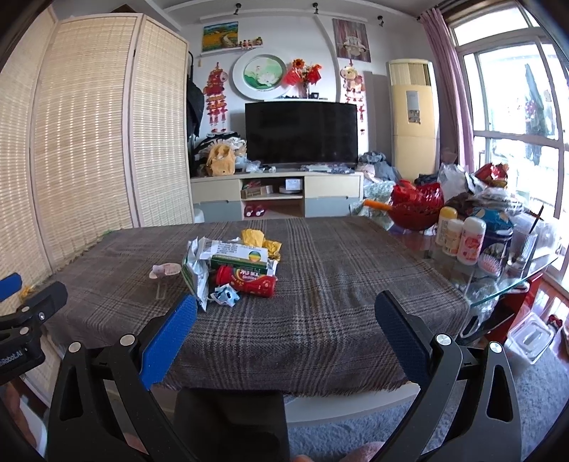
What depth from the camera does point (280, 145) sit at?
1.895 metres

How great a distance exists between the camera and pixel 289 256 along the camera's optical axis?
46.5 centimetres

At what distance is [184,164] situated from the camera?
45.29 inches

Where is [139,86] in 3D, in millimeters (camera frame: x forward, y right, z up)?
(656, -654, 667)

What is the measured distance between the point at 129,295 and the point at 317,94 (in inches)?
87.68

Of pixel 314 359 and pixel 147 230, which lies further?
pixel 147 230

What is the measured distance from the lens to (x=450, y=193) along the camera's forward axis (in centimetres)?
59.6

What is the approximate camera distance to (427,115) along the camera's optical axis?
141.8 centimetres

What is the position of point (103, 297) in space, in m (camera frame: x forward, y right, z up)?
(0.301, -0.346, -0.123)

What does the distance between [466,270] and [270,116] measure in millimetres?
1931

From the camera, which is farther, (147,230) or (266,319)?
(147,230)

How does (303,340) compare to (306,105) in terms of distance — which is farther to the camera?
(306,105)

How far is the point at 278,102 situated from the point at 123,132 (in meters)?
1.498

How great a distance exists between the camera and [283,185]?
1782 millimetres

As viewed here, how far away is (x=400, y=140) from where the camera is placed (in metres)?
1.687

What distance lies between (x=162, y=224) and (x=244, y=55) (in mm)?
1914

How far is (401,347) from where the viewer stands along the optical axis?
0.245ft
